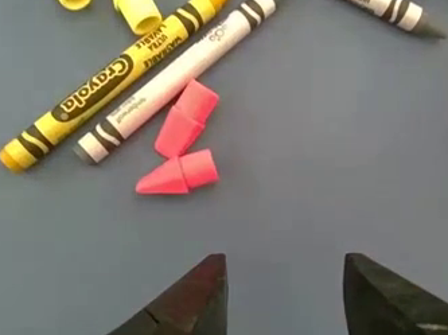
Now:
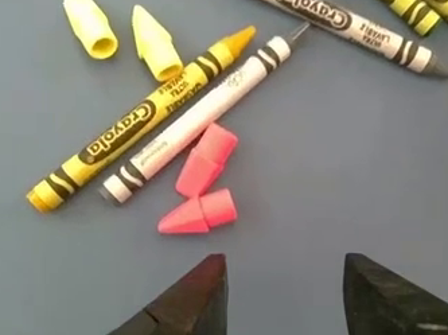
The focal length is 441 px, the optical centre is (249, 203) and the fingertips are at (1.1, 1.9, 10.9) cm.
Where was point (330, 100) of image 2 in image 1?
[316, 58]
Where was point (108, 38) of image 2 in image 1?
out of view
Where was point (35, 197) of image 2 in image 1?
[6, 156]
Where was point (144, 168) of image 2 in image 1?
[121, 126]
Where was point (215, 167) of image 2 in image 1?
[196, 126]
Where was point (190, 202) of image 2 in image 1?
[169, 162]
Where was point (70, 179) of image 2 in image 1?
[43, 137]
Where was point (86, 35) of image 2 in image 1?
out of view
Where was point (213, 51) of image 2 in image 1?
[194, 3]
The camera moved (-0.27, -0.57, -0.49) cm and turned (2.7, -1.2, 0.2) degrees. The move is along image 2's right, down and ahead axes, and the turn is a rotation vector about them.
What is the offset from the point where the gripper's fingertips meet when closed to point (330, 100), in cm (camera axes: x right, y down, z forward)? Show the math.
Same point in image 1: (316, 58)
Lens distortion: small
With the camera's turn undone = (316, 58) rotated by (-2.7, 1.2, -0.2) degrees = (324, 80)
Parallax in y = 80 - 100 = -20 px
Pixels from centre = 80 - 203 = -123 px
Depth = (focal length · move down - pixels from centre · move ahead) / parallax = (441 · (-0.57) - (-123) · (-0.49)) / (-20) = (-251.37 - 60.27) / (-20) = -311.64 / (-20) = 15.6 cm
Right of the camera = (x - centre x) · depth / focal length = (330 - 249) · 15.6 / 441 = 2.9 cm
Down from the camera = (y - centre y) · depth / focal length = (100 - 203) · 15.6 / 441 = -3.6 cm
From the fingertips = (right, down, depth) - fingertips = (2.9, -3.6, 15.6) - (1.1, 1.9, 10.9) = (1.8, -5.5, 4.7) cm
Between the fingers? no
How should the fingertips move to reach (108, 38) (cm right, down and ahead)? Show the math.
Same point in image 1: out of view, so can't triangulate
Estimated depth ≈ 14.0 cm
Right of the camera = (x - centre x) · depth / focal length = (108 - 249) · 14.0 / 441 = -4.5 cm
Down from the camera = (y - centre y) · depth / focal length = (38 - 203) · 14.0 / 441 = -5.2 cm
From the fingertips = (right, down, depth) - fingertips = (-4.5, -5.2, 14.0) - (1.1, 1.9, 10.9) = (-5.6, -7.1, 3.1) cm
Between the fingers? no
